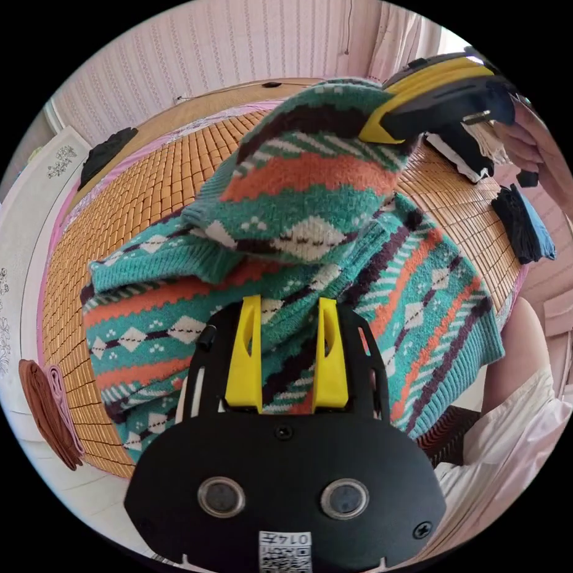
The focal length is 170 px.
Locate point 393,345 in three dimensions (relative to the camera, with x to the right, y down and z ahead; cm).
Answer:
(11.8, 6.4, 16.3)

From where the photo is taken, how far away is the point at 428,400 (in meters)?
0.143

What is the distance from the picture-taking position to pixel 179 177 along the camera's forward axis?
1.046 ft

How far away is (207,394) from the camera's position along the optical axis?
5.9cm

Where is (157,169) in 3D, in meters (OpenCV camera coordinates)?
(-0.371, -0.340, 0.352)

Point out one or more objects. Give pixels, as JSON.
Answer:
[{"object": "sweater", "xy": [177, 314]}]

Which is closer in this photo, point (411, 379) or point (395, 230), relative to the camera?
point (411, 379)

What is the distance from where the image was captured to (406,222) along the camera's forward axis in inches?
8.95

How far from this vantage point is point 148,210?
28.6 cm

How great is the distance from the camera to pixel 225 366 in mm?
71

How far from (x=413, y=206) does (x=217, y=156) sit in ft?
1.429

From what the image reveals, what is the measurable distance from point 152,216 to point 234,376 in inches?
14.76

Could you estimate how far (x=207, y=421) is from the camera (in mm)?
45

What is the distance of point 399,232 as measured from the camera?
0.211 m

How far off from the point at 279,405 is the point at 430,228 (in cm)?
32.2

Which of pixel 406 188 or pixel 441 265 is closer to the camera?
pixel 441 265

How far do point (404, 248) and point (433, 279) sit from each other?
0.065 m

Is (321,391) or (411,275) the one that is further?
(411,275)
